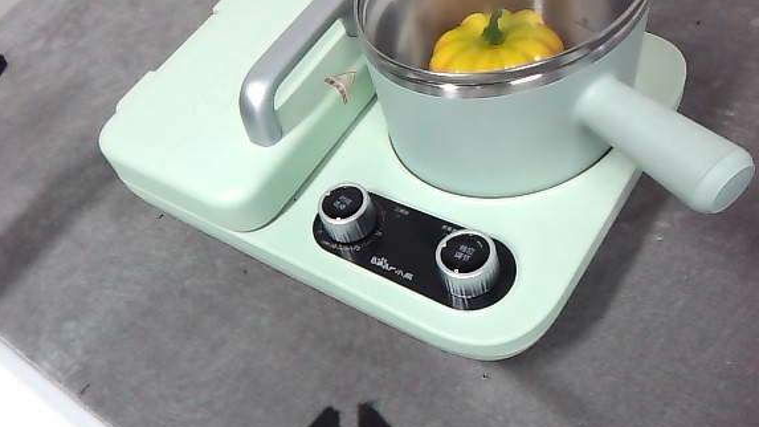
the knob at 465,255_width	3.0 centimetres
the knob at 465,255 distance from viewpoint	32.4 centimetres
